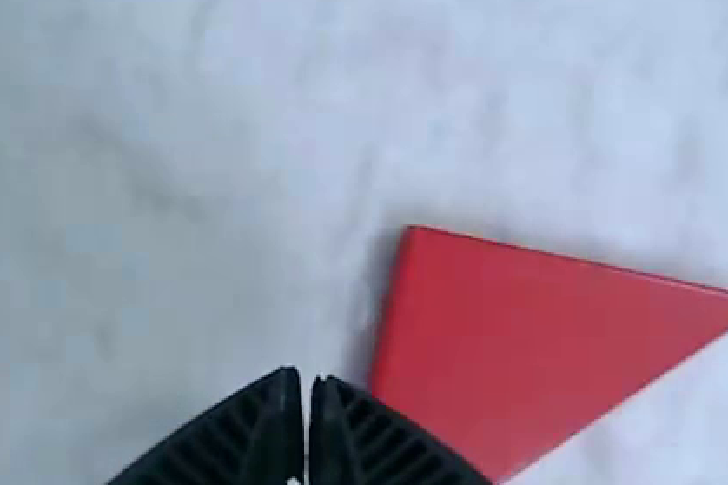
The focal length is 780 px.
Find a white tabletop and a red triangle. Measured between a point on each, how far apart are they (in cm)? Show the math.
White tabletop: pixel (51, 101), depth ≈ 14.4 cm
Red triangle: pixel (518, 360), depth ≈ 14.8 cm
Offset in the image plane ≈ 9.9 cm
Depth offset = 14.8 - 14.4 = 0.4 cm
Total distance = √(offset in the image plane² + depth offset²) = √(9.9² + 0.4²) = 9.9 cm
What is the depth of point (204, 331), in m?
0.14
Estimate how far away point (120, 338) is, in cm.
14.5
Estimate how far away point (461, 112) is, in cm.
14.7
